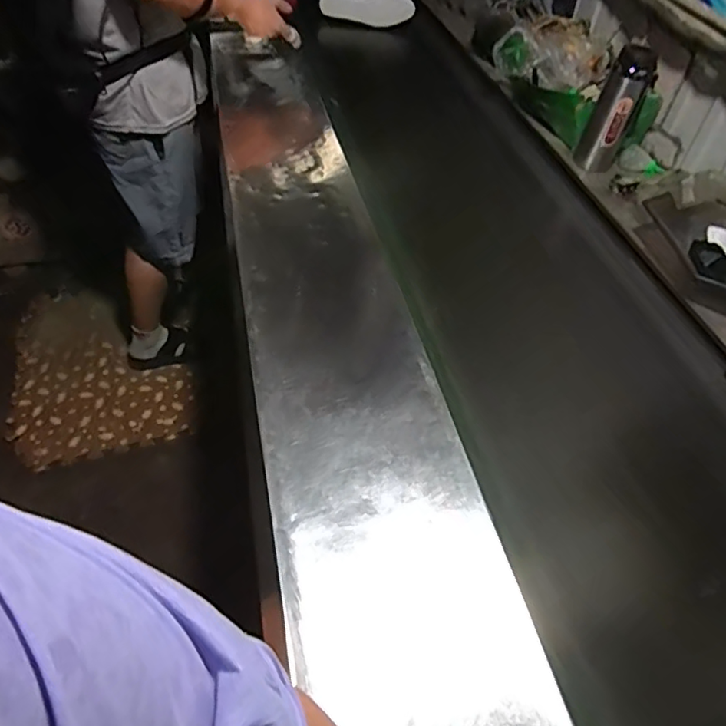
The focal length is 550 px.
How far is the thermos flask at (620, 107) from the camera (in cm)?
111.1
